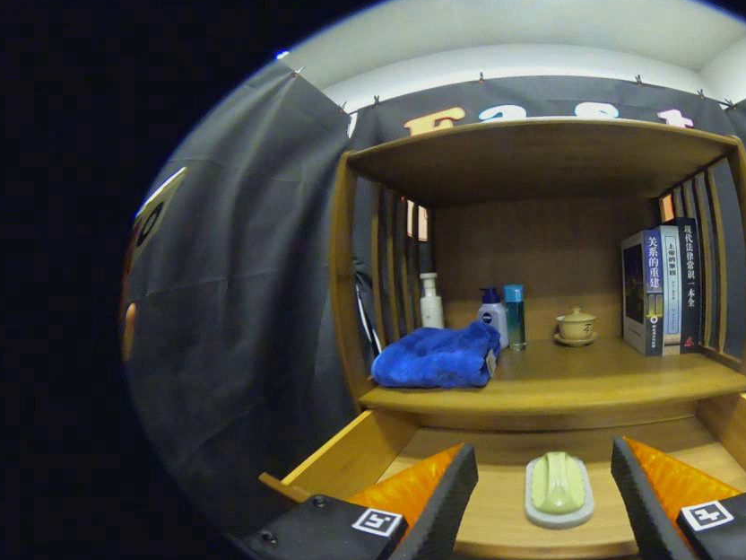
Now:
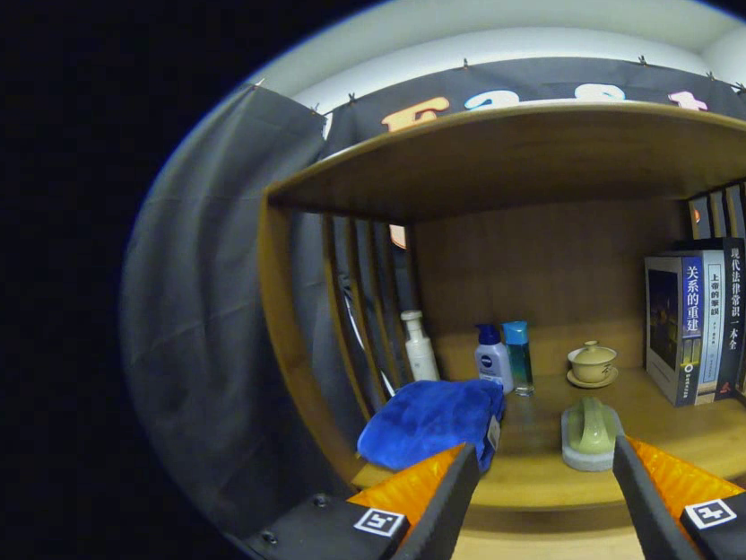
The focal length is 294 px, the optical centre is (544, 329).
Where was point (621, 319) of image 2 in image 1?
[602, 293]
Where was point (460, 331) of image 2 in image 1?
[467, 298]
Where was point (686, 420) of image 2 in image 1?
[655, 364]
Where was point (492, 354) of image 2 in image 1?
[493, 312]
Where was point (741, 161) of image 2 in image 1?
[689, 158]
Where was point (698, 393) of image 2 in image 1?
[664, 344]
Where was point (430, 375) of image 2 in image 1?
[438, 325]
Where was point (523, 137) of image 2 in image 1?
[530, 141]
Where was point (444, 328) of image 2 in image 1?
[454, 295]
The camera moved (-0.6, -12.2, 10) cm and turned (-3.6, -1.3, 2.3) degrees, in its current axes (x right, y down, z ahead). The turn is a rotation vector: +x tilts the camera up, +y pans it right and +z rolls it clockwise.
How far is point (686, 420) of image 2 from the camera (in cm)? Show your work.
Match in image 1: (655, 364)
Lens distortion: too large to triangulate
Estimated depth ≈ 36.6 cm
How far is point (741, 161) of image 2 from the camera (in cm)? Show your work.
Match in image 1: (689, 158)
Lens distortion: too large to triangulate
Estimated depth ≈ 23.5 cm
